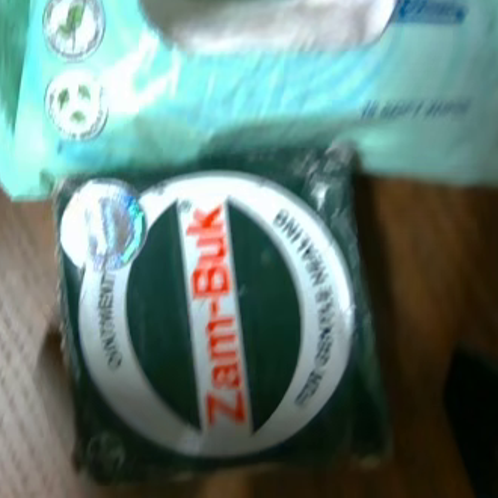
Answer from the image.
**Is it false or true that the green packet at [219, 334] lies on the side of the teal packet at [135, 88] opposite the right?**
false

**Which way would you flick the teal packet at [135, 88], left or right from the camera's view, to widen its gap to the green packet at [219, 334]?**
left

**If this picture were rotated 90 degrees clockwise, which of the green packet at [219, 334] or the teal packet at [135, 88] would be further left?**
the green packet

